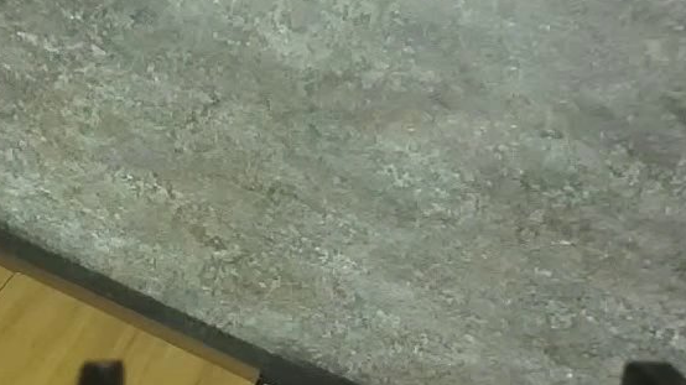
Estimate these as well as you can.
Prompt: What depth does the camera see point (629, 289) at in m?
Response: 1.53m

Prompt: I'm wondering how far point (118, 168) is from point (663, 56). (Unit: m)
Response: 0.86m

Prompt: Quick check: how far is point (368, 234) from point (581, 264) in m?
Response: 0.34m

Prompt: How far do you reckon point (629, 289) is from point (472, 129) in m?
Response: 0.37m

